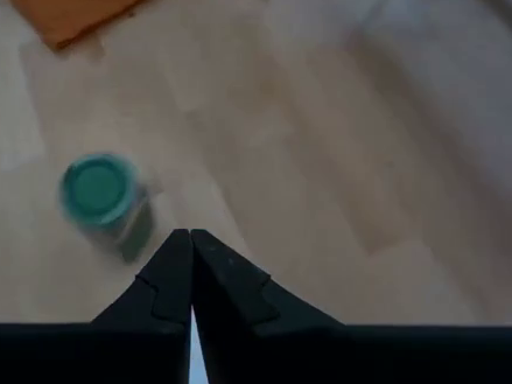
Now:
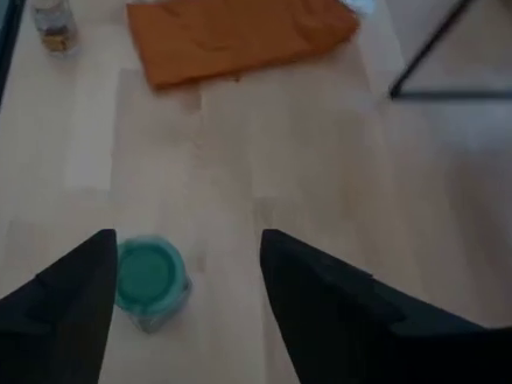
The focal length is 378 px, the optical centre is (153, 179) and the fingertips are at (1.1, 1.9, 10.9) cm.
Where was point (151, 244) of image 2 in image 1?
[94, 160]
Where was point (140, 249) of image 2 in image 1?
[86, 167]
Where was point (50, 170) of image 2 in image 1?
out of view
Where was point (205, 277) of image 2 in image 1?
[166, 195]
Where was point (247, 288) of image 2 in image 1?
[205, 191]
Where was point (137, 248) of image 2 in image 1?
[82, 167]
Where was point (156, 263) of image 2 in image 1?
[104, 174]
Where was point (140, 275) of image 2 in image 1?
[93, 189]
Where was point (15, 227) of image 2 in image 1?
out of view
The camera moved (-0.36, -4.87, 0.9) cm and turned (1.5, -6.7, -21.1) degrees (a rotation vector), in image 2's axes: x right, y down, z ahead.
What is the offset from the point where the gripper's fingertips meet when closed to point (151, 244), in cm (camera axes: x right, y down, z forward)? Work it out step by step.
Same point in image 1: (94, 160)
Lens distortion: small
Corrected for the turn = (94, 160) rotated by (-1.5, 6.7, 21.1) degrees = (147, 158)
Parallax in y = 158 - 244 = -86 px
Pixels from centre = 158 - 179 = -21 px
Depth = (focal length * move down - pixels from centre * move ahead) / parallax = (378 * (-4.87) - (-21) * 0.9) / (-86) = (-1840.86 - (-18.9)) / (-86) = -1821.96 / (-86) = 21.2 cm
Right of the camera = (x - centre x) * depth / focal length = (151 - 153) * 21.2 / 378 = -0.1 cm
Down from the camera = (y - centre y) * depth / focal length = (244 - 179) * 21.2 / 378 = 3.6 cm
From the fingertips = (right, down, depth) - fingertips = (-0.1, 3.6, 21.2) - (1.1, 1.9, 10.9) = (-1.2, 1.7, 10.3) cm
Between the fingers? no
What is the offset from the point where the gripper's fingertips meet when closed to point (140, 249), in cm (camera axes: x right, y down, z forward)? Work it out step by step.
Same point in image 1: (86, 167)
Lens distortion: small
Corrected for the turn = (86, 167) rotated by (-1.5, 6.7, 21.1) degrees = (137, 162)
Parallax in y = 162 - 249 = -87 px
Pixels from centre = 162 - 179 = -17 px
Depth = (focal length * move down - pixels from centre * move ahead) / parallax = (378 * (-4.87) - (-17) * 0.9) / (-87) = (-1840.86 - (-15.3)) / (-87) = -1825.56 / (-87) = 21.0 cm
Right of the camera = (x - centre x) * depth / focal length = (140 - 153) * 21.0 / 378 = -0.7 cm
Down from the camera = (y - centre y) * depth / focal length = (249 - 179) * 21.0 / 378 = 3.9 cm
From the fingertips = (right, down, depth) - fingertips = (-0.7, 3.9, 21.0) - (1.1, 1.9, 10.9) = (-1.8, 2.0, 10.1) cm
Between the fingers? no
